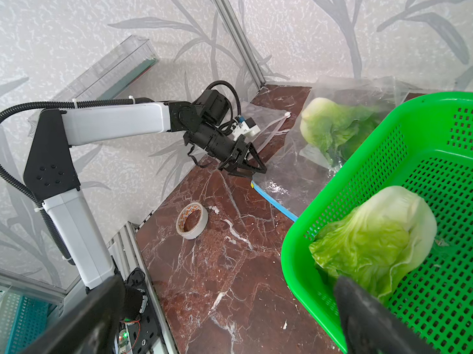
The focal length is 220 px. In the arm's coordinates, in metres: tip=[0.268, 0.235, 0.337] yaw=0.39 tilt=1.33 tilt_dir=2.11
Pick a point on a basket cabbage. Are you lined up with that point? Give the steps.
Basket cabbage: pixel (386, 235)
Going straight down, the gripper lands: below the picture
Offset right in the picture ≈ 0.095 m
Offset up in the picture ≈ 0.106 m
Picture right, in the arm's axes = (cos(yaw), sin(yaw)) = (cos(0.39), sin(0.39)) = (0.925, 0.380)
Picture up, in the arm's axes = (-sin(yaw), cos(yaw)) = (-0.380, 0.925)
Move = offset right * picture right + offset up * picture up = 0.095 * (0.925, 0.380) + 0.106 * (-0.380, 0.925) = (0.048, 0.134) m
New position = tip + move = (0.268, 0.235) + (0.048, 0.134) = (0.316, 0.369) m
Length of the move = sqrt(0.048^2 + 0.134^2) = 0.142 m
Lined up (within 0.02 m)? 0.142 >= 0.02, so no
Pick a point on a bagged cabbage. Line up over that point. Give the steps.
Bagged cabbage: pixel (326, 126)
Going straight down, the gripper lands: below the picture
Offset right in the picture ≈ 0.095 m
Offset up in the picture ≈ 0.336 m
Picture right, in the arm's axes = (cos(yaw), sin(yaw)) = (cos(0.39), sin(0.39)) = (0.925, 0.380)
Picture up, in the arm's axes = (-sin(yaw), cos(yaw)) = (-0.380, 0.925)
Move = offset right * picture right + offset up * picture up = 0.095 * (0.925, 0.380) + 0.336 * (-0.380, 0.925) = (-0.040, 0.347) m
New position = tip + move = (0.268, 0.235) + (-0.040, 0.347) = (0.228, 0.582) m
Length of the move = sqrt((-0.040)^2 + 0.347^2) = 0.349 m
Lined up to begin with (within 0.02 m)? 0.349 >= 0.02, so no
